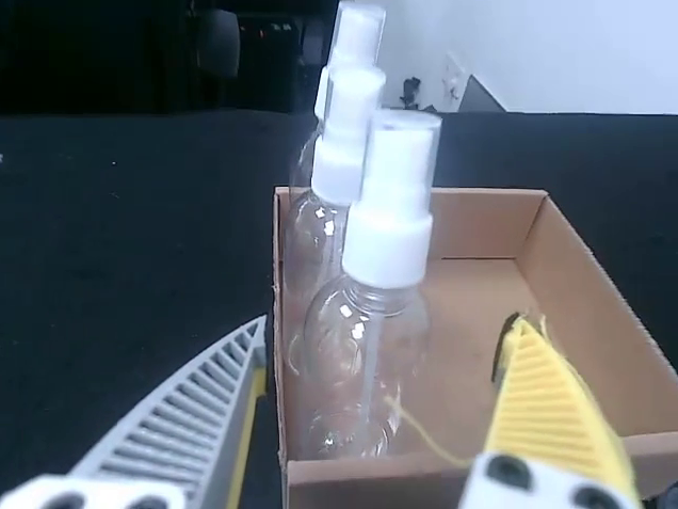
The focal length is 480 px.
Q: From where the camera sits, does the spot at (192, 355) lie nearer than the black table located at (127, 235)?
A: yes
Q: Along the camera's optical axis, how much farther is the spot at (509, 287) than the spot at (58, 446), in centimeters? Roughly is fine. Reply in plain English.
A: My estimate is 9 cm.
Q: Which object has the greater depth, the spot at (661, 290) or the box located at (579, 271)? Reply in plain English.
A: That's the spot at (661, 290).
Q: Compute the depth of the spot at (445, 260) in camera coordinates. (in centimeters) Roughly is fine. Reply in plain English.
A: 30 cm.
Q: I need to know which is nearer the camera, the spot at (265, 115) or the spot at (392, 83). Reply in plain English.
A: Closer: the spot at (265, 115)
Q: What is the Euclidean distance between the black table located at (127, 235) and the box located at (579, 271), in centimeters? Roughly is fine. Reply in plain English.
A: Roughly 26 cm.
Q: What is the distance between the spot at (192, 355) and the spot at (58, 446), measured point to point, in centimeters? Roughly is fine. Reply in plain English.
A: I get 7 cm.
